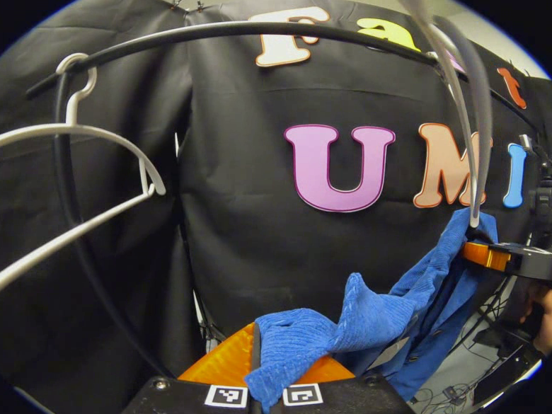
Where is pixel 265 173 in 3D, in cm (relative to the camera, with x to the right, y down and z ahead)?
(-2.8, -10.6, 62.7)

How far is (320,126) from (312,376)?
622 millimetres

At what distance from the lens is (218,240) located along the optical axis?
2.246 feet

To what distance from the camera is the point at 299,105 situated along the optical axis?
0.572m

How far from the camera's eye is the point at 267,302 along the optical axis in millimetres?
725

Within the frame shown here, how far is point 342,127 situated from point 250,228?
427mm

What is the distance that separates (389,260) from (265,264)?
413mm

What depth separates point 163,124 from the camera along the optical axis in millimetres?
502

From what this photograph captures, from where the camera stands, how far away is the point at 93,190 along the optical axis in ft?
1.134

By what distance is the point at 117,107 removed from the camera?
0.376m

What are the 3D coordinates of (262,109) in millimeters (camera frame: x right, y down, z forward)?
(-35, -313, 583)

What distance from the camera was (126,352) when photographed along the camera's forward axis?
0.366 metres

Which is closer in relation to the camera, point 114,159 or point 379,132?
point 114,159

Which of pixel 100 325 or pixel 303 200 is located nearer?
pixel 100 325

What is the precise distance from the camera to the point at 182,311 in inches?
25.27

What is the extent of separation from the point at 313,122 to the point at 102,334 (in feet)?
2.664

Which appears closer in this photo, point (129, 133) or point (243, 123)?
point (129, 133)

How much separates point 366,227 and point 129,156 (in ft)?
2.226

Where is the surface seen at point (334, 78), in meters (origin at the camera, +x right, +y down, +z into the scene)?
(0.172, -0.423, 0.538)

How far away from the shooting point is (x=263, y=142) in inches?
23.86

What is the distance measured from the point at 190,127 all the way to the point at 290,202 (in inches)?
15.06
